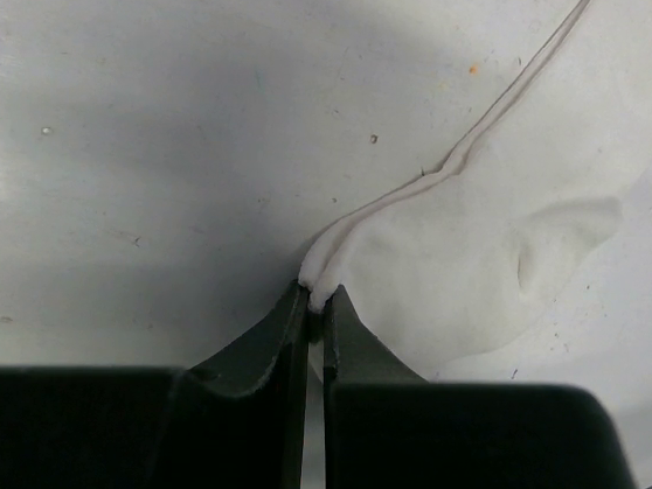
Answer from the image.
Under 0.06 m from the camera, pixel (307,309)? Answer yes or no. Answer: no
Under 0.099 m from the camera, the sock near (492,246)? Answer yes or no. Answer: no
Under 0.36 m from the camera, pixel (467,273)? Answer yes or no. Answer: yes
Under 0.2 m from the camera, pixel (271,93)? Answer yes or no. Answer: yes
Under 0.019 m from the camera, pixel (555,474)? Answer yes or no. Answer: no
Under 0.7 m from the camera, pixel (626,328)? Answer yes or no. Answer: yes
